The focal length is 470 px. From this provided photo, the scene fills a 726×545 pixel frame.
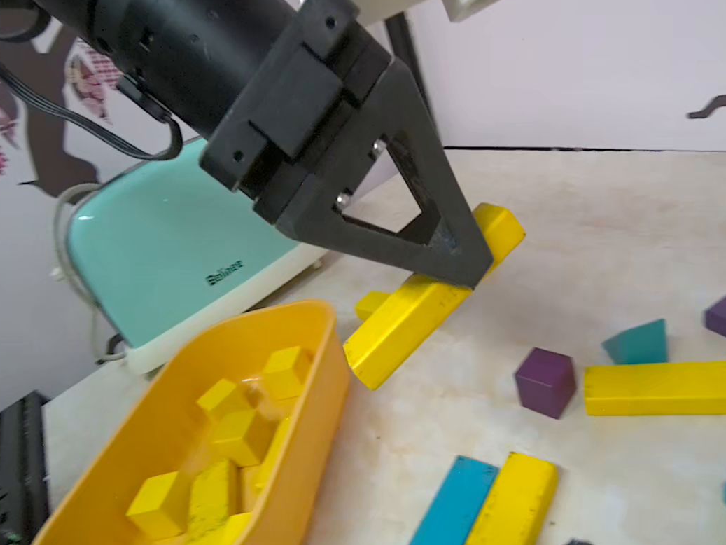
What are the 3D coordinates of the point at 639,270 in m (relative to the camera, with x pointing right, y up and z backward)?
(0.242, 0.002, -0.389)

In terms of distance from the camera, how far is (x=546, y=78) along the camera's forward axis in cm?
67.0

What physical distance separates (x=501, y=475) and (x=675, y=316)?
18.4cm

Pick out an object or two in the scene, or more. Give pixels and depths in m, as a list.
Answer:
- blue bar (441, 544): 0.246 m
- long yellow bar (402, 333): 0.190 m

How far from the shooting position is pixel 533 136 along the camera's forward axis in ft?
2.385

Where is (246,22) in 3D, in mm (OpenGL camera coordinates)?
(-37, 76, -166)

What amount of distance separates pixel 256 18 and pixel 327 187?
58 mm

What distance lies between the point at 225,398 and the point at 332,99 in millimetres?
324

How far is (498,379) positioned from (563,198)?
0.930 feet

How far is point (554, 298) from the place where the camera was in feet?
1.324

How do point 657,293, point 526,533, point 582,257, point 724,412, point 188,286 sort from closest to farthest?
1. point 526,533
2. point 724,412
3. point 657,293
4. point 582,257
5. point 188,286

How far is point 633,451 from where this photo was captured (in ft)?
0.848

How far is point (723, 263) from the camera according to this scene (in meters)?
0.356

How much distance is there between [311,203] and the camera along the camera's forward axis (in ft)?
0.522

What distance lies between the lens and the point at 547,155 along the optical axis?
664 mm

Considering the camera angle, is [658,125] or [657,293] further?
[658,125]

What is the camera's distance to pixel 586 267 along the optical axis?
16.56 inches

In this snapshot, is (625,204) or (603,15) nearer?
(625,204)
